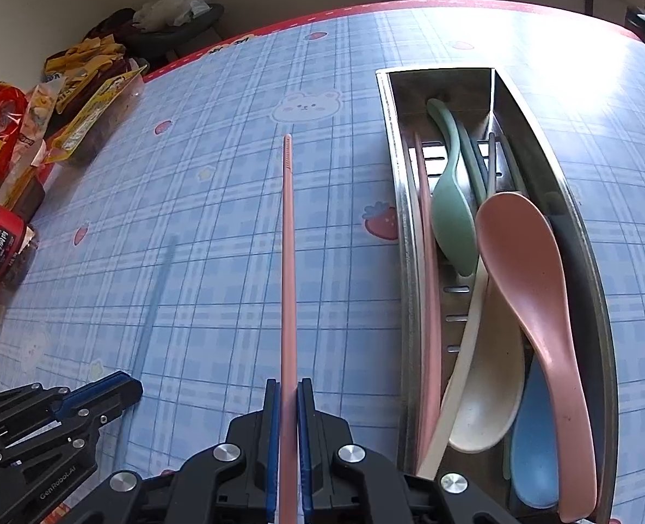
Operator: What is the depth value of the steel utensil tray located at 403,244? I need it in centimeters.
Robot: 14.7
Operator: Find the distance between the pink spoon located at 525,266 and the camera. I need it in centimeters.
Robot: 13.1
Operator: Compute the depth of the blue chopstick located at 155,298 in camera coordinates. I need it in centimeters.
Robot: 22.4
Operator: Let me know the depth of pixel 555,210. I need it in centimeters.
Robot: 14.5
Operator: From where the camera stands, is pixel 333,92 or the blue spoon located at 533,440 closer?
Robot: blue spoon located at 533,440
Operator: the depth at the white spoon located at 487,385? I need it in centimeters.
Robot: 12.8
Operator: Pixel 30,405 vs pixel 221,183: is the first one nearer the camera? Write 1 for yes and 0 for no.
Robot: 1
